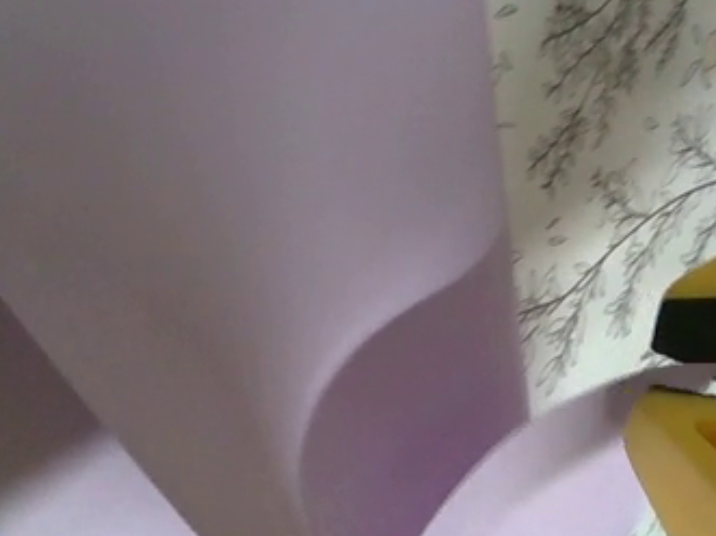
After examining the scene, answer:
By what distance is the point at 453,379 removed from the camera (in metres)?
0.155

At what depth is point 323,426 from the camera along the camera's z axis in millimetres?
134

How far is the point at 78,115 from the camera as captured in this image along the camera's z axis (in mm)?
96

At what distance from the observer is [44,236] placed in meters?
0.097

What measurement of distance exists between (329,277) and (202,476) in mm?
34

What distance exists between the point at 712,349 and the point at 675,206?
7.1 cm

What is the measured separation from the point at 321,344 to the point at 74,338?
0.131 feet

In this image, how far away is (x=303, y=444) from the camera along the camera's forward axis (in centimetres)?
13.2

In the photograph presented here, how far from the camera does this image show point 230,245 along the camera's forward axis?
114 mm

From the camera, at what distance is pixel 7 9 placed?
0.088 m

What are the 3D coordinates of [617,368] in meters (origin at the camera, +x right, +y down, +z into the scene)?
(0.063, 0.024, 0.201)

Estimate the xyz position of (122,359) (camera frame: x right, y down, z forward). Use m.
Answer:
(-0.030, 0.012, 0.108)

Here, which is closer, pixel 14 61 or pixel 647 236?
pixel 14 61

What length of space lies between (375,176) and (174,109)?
0.118 feet

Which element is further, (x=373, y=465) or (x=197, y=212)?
(x=373, y=465)

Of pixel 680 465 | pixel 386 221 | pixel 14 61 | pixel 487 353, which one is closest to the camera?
pixel 14 61

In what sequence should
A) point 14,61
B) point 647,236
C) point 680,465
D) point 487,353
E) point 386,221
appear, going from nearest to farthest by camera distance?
point 14,61 < point 680,465 < point 386,221 < point 487,353 < point 647,236

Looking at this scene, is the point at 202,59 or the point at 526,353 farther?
the point at 526,353

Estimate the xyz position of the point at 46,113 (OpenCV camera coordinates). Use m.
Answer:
(-0.034, -0.017, 0.094)

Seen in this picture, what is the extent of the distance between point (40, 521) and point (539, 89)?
10.7 cm

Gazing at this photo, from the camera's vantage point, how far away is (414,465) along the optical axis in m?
0.152

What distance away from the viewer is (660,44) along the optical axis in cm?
17.5

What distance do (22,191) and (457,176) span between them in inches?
2.84
